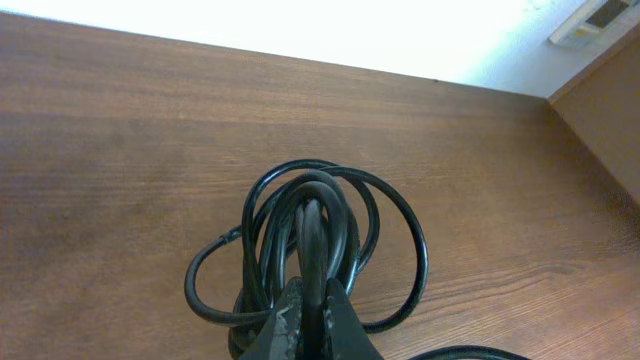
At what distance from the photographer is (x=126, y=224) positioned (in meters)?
0.28

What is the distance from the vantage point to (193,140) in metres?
0.36

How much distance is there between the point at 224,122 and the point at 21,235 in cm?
21.6

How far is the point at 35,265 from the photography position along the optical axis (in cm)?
24.3

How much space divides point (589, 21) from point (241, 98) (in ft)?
2.35

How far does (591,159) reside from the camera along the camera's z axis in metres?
0.77

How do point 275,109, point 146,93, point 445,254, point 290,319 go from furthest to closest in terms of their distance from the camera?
point 275,109
point 445,254
point 146,93
point 290,319

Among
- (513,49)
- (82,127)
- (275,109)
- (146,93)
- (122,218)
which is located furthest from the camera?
(513,49)

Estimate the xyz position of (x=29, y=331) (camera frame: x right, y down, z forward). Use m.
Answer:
(-0.200, 0.104, 0.221)

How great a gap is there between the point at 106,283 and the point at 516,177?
628 millimetres

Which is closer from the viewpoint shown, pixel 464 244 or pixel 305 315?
pixel 305 315

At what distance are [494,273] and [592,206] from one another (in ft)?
1.26

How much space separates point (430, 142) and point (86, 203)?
1.557 feet

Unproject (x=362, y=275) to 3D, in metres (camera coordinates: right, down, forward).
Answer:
(0.045, 0.102, 0.348)

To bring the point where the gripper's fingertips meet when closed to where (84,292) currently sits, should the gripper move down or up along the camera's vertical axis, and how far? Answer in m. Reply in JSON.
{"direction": "down", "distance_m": 0.052}

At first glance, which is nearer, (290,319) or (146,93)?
(290,319)

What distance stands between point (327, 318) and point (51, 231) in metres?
0.29

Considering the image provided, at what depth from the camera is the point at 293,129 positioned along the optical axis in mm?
432

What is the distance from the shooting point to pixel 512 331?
0.38 metres

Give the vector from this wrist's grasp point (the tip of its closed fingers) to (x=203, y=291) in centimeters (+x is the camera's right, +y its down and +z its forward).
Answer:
(-10.0, 6.2, 18.3)

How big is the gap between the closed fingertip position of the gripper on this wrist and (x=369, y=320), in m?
0.26

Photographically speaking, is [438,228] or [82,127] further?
[438,228]

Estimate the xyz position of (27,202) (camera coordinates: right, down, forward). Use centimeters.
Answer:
(-24.1, 1.8, 26.4)

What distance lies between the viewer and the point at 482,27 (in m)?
0.59

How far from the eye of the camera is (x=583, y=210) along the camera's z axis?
2.025 feet

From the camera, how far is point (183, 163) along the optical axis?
340 mm

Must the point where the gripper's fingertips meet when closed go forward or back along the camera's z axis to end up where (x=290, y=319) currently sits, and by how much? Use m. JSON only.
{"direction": "back", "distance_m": 0.027}
